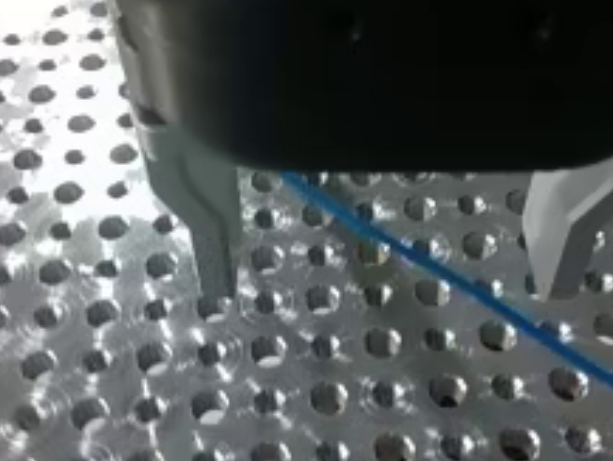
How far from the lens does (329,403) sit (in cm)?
20.4

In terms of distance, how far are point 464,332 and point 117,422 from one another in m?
0.09

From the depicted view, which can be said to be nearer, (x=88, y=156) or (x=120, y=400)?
(x=120, y=400)

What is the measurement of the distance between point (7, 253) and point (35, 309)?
0.072ft

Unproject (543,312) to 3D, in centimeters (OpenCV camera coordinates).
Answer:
(5.9, 2.1, 21.4)

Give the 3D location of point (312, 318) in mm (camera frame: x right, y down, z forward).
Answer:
(1, 22, 217)

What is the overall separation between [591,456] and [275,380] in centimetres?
7.4

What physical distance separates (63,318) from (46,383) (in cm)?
1.9

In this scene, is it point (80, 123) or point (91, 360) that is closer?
point (91, 360)

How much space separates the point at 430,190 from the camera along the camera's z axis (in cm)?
24.1

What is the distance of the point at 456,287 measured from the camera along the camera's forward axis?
0.22m

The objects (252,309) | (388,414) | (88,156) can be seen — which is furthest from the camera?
(88,156)

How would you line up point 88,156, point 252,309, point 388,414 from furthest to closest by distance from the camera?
point 88,156 > point 252,309 > point 388,414

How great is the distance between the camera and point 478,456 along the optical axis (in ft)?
0.63

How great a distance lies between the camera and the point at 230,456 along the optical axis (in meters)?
0.20

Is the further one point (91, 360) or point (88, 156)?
point (88, 156)

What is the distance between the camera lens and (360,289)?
0.726 ft

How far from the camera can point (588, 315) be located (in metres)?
0.21

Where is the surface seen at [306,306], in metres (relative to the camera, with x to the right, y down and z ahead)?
(0.000, 0.020, 0.219)

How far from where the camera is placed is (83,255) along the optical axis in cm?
23.5

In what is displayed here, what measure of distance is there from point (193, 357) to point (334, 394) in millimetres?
36

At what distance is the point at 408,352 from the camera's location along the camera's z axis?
8.24 inches

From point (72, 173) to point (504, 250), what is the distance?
0.414ft
